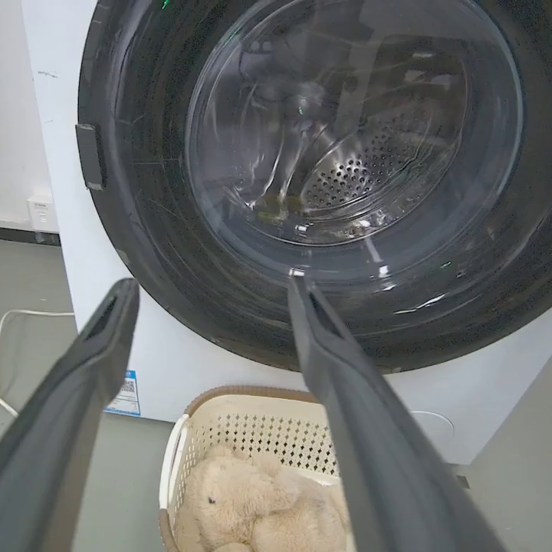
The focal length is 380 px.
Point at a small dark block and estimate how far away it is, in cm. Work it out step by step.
Location: (89, 158)
Endpoints: (84, 123), (96, 190)
Apparent size = sqrt((96 - 84)^2 + (190 - 123)^2) = 68 px
True size ≈ 6.2 cm
Depth = focal length * true size / apparent size = 380 * 6.2 / 68 = 34.6 cm
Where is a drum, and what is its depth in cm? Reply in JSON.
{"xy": [372, 162], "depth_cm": 39.4}
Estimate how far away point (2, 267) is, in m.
1.046
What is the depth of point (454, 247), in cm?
38.2
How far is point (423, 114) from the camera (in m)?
0.359
